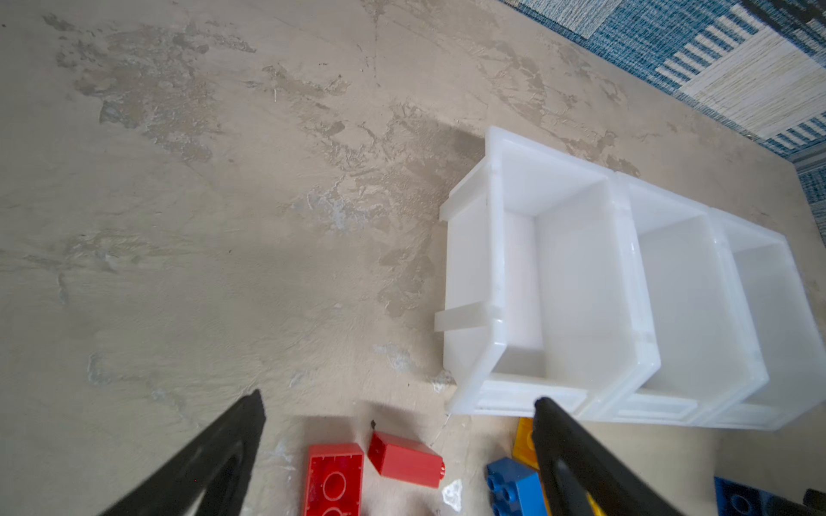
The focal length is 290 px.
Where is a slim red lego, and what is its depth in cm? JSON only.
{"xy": [337, 461], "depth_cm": 17.1}
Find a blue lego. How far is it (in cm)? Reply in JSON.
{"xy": [514, 486], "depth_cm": 19.0}
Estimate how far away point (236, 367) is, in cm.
18.3
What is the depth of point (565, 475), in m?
0.081
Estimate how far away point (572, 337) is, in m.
0.232
